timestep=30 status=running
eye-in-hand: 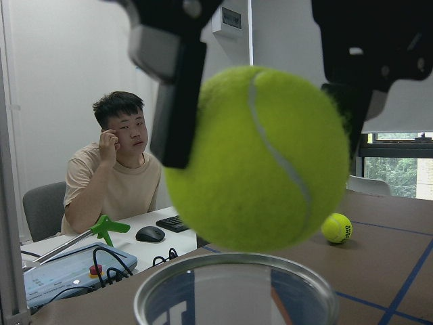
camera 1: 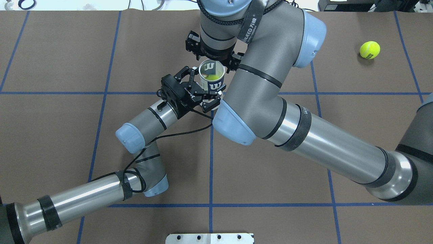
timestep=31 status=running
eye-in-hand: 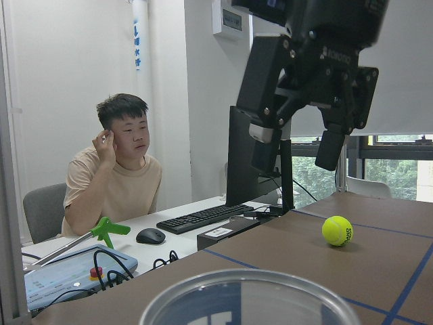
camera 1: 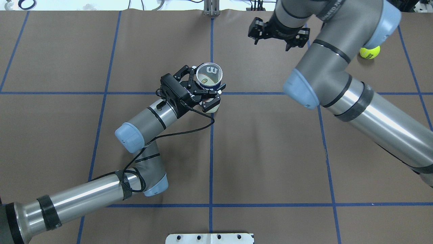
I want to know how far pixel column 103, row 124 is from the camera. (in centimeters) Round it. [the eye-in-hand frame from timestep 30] 126 cm.
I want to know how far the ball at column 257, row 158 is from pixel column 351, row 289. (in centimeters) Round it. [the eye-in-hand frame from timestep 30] 50 cm or so.
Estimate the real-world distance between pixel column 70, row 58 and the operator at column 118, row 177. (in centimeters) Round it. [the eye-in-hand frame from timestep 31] Straight line: 143 cm.
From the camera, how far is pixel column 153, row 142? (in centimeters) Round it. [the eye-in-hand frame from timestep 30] About 14 cm.
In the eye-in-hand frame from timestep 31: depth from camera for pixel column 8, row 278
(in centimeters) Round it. 42 cm or so.
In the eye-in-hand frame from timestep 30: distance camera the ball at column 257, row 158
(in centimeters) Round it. Looks like 12 cm.
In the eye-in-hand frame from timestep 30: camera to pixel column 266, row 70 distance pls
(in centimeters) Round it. The camera is 13 cm from pixel column 266, row 70.
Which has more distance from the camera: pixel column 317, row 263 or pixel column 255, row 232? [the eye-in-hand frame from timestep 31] Pixel column 255, row 232 is the more distant one.
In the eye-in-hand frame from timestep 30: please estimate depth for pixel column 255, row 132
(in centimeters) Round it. Maybe 12 cm.
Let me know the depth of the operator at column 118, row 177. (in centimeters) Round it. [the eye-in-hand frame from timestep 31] About 135 cm.
